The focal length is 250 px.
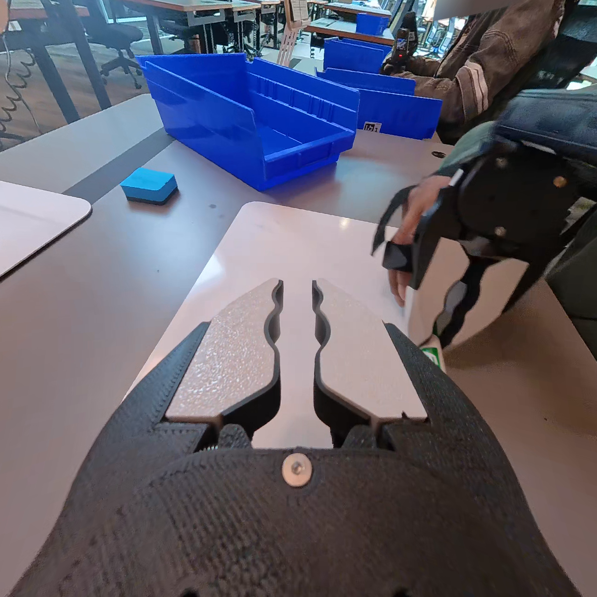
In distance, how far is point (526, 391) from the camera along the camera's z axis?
0.209m

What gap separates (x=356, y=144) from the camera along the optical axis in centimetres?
52.6

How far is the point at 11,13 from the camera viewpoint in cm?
112.7

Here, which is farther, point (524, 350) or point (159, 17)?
point (159, 17)

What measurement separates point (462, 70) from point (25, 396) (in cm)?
117.6

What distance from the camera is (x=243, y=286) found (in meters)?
0.250

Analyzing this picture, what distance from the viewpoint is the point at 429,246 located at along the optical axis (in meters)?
0.176

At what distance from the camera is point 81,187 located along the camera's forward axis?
32.8cm

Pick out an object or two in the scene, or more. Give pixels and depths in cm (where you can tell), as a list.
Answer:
- blue bin (206, 106): 33.3 cm
- blue eraser (149, 184): 31.2 cm
- marker (432, 354)
- brown jacket (484, 64): 73.1 cm
- grey table (97, 290): 23.0 cm
- white whiteboard (290, 245): 29.6 cm

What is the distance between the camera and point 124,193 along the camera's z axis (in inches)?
12.98

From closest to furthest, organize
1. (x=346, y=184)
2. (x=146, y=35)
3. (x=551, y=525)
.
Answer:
1. (x=551, y=525)
2. (x=346, y=184)
3. (x=146, y=35)

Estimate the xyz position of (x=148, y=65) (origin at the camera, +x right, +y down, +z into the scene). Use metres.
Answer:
(-0.221, -0.345, 0.370)

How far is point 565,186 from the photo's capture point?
0.159 meters

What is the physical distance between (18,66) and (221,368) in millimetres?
5121

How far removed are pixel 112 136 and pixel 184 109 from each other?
16.1cm

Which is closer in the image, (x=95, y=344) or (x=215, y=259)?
(x=95, y=344)

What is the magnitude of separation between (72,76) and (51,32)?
2456 millimetres

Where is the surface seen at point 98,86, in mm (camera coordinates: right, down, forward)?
(-467, -494, 584)
